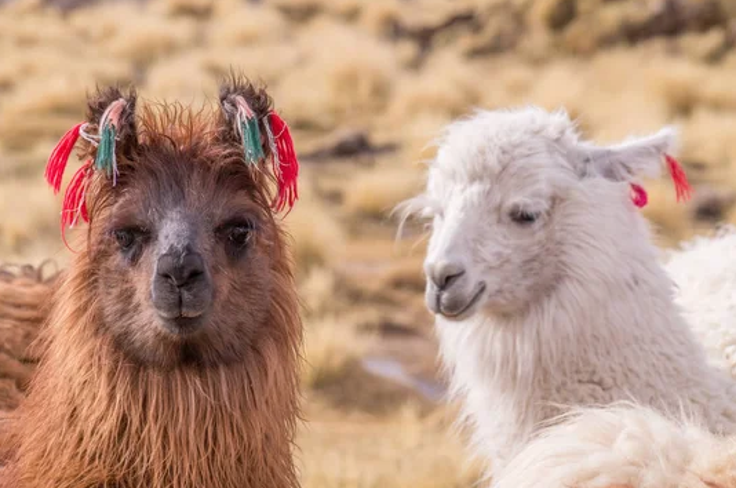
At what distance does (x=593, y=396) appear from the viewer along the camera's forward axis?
737 centimetres

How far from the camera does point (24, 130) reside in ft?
83.1

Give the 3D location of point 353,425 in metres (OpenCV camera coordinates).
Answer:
(-0.08, 1.04, 12.69)

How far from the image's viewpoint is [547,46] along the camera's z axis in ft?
123

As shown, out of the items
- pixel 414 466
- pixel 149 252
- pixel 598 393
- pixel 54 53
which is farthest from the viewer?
pixel 54 53

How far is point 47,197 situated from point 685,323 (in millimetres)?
12439

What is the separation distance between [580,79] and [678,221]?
1401 centimetres

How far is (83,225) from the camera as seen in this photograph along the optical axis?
591 centimetres

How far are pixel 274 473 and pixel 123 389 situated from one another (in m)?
0.55

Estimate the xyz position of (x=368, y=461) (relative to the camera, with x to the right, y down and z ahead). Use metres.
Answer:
(0.00, 1.08, 10.97)

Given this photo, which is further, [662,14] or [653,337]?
[662,14]

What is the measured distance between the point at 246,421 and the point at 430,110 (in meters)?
24.4

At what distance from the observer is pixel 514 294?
24.2 feet

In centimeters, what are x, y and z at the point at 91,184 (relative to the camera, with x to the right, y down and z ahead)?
(-70, -15, 557)

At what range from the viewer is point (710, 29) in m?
36.3

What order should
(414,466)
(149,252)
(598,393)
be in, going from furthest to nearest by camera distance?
1. (414,466)
2. (598,393)
3. (149,252)

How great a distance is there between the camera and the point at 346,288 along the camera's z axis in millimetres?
17160

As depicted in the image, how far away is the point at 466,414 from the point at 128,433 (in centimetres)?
297

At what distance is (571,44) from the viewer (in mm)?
37490

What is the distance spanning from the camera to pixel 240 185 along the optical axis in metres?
5.64

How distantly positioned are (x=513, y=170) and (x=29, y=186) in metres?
13.7

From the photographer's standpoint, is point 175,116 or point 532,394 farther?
point 532,394

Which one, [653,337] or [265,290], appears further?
[653,337]
